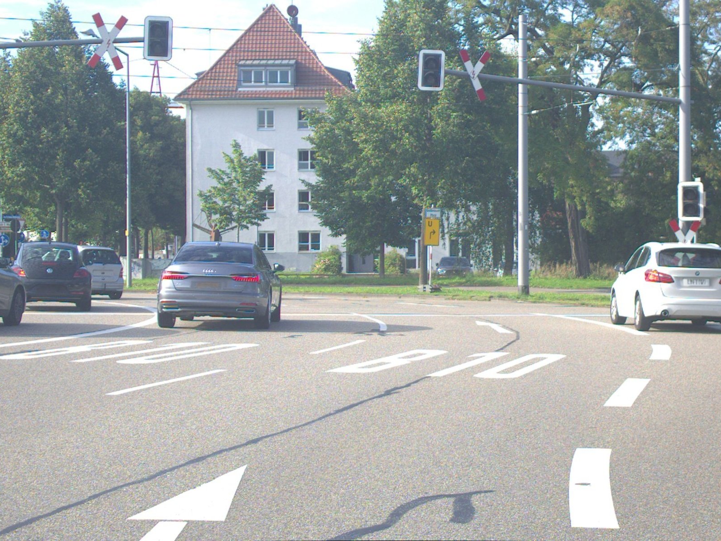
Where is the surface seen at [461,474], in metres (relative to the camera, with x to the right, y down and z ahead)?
(0.66, 1.33, 10.09)

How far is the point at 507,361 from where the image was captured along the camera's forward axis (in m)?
19.4

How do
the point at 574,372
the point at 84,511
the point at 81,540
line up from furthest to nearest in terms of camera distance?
the point at 574,372 > the point at 84,511 > the point at 81,540

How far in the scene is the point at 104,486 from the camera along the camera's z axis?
949 centimetres

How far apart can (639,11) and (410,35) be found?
8.99m

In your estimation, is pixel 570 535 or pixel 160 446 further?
pixel 160 446

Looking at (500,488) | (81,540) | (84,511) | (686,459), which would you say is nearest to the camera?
(81,540)

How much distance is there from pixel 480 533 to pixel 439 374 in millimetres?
9389

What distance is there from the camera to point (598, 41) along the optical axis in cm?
5508

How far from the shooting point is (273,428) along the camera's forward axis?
12.4 meters

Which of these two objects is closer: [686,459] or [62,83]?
[686,459]

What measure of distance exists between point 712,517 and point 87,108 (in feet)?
190

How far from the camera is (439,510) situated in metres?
8.77

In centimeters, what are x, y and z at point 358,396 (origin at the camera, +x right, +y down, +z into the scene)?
(-2, 122, 1495)

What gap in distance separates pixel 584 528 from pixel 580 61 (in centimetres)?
4974

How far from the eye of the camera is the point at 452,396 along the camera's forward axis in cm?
1503

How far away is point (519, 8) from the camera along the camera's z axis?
185 ft

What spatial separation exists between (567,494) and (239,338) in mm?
14380

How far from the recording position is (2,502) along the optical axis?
29.2 feet

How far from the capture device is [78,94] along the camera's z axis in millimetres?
67261

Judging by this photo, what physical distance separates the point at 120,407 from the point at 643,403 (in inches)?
191

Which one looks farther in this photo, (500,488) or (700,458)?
(700,458)

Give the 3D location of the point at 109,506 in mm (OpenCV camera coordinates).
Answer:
(-1417, 1322, 8758)
